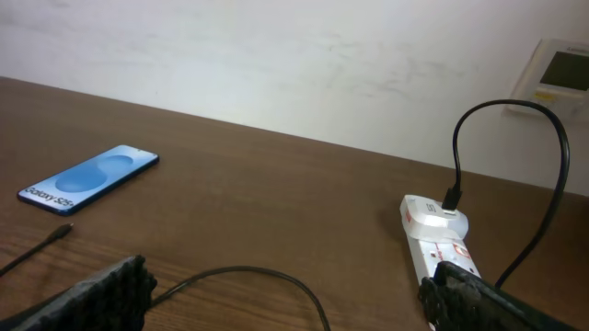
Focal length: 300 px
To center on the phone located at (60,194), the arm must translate left.
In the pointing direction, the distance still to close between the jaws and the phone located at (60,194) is 23.0cm.
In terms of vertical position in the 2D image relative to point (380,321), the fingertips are further up.
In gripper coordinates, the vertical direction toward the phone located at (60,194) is down.
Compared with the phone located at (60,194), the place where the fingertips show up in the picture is lower.
